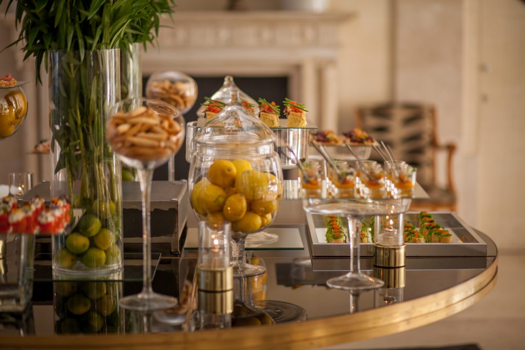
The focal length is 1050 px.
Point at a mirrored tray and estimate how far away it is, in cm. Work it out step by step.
Location: (413, 249)
Endpoints: (309, 239), (485, 243)
Apparent span = √((485 − 309)² + (243 − 239)²) = 176 px
Real span ≈ 37.7 cm
Distance from the camera = focal length × real span ÷ apparent span = 1050 × 37.7 ÷ 176 = 224.9 cm
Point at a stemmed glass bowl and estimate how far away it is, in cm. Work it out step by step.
Location: (145, 153)
Endpoints: (144, 99), (147, 309)
Apparent span = √((147 − 144)² + (309 − 99)²) = 210 px
Real span ≈ 37.8 cm
Distance from the camera = focal length × real span ÷ apparent span = 1050 × 37.8 ÷ 210 = 189.0 cm
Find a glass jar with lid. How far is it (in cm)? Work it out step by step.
Location: (236, 177)
Endpoints: (233, 90), (243, 275)
Apparent span = √((243 − 233)² + (275 − 90)²) = 185 px
Real span ≈ 36.4 cm
Distance from the camera = focal length × real span ÷ apparent span = 1050 × 36.4 ÷ 185 = 206.6 cm
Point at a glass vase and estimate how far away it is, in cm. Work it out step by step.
Location: (86, 160)
Endpoints: (81, 52), (91, 275)
Apparent span = √((91 − 81)² + (275 − 52)²) = 223 px
Real span ≈ 44.2 cm
Distance from the camera = focal length × real span ÷ apparent span = 1050 × 44.2 ÷ 223 = 208.1 cm
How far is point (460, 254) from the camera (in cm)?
223.8
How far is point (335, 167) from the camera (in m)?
2.071
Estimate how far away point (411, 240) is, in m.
2.287
